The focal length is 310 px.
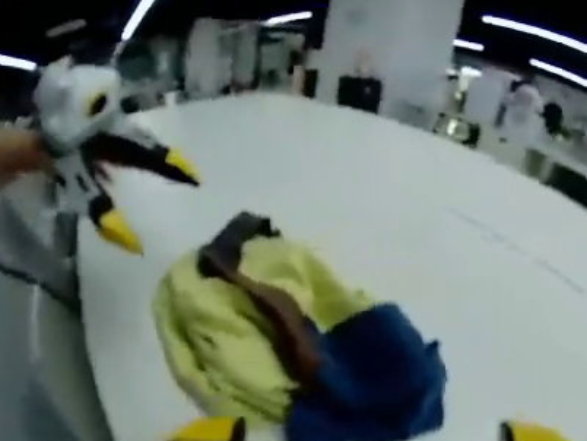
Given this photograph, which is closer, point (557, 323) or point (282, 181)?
point (557, 323)

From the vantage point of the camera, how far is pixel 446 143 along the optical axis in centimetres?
101.9

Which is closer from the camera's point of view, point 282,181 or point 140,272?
point 140,272

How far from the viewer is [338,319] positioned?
8.61 inches

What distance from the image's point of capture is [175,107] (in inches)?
56.84

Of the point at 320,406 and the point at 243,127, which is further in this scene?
the point at 243,127

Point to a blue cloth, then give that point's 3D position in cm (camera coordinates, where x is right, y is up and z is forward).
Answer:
(374, 377), at (5.0, -10.2, 17.6)

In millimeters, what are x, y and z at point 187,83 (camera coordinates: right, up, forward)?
(-2140, 2662, 5288)

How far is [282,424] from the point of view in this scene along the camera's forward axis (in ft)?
0.60

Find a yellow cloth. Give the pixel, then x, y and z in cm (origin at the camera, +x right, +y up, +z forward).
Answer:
(229,326), at (-5.0, -7.6, 21.8)

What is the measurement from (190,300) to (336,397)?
0.14 meters

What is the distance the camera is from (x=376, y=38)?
8.205ft

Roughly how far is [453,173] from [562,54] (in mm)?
5913

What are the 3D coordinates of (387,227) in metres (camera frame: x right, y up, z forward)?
(0.134, -0.008, 0.426)

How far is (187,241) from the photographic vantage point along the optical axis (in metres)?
0.38

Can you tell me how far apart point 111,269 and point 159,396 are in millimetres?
194

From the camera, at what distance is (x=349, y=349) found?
19.5 cm

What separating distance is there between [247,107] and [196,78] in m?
4.94

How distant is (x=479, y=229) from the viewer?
17.48 inches
